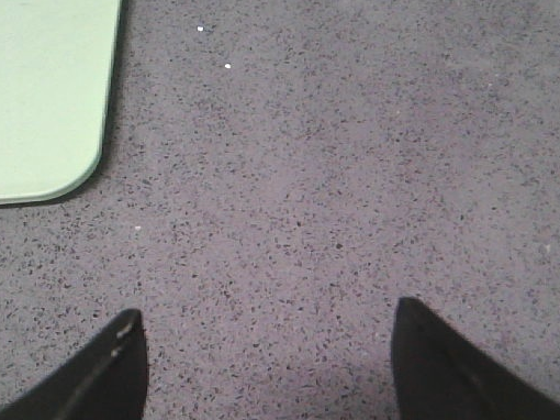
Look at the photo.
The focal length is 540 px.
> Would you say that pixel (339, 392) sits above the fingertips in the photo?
no
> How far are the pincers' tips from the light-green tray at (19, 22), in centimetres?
40.7
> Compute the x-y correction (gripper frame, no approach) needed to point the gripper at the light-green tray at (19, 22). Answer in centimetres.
left by 20.0 / up by 4.8
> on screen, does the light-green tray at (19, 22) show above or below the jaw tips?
above
